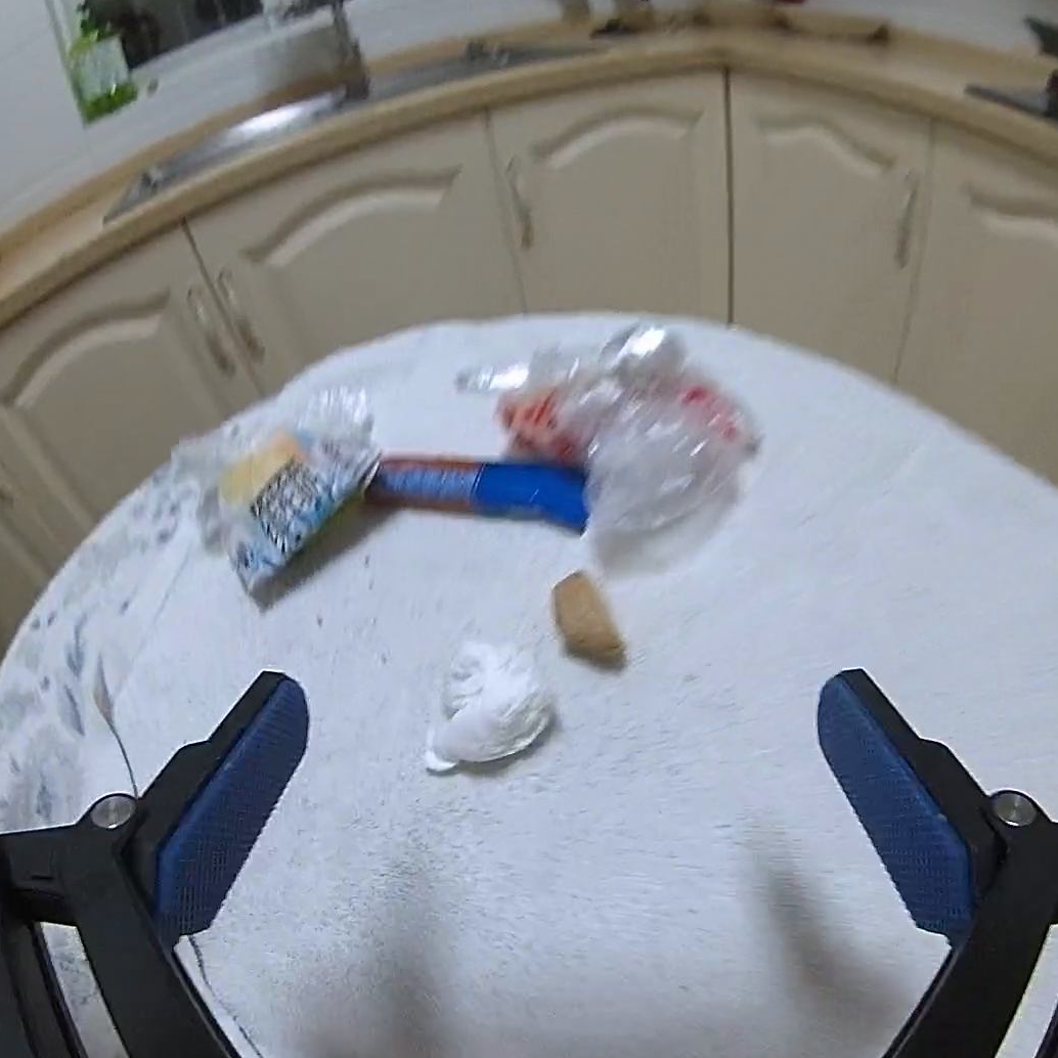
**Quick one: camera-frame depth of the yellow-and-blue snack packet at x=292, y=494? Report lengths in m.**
Depth: 0.26 metres.

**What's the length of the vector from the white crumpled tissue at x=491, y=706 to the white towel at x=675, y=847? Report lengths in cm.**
That's roughly 7 centimetres.

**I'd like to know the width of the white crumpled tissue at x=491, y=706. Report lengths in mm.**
That'd be about 35 millimetres.

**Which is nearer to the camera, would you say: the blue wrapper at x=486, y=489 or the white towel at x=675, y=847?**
Closer: the white towel

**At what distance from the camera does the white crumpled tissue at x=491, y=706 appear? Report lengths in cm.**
I'd say 18 centimetres.

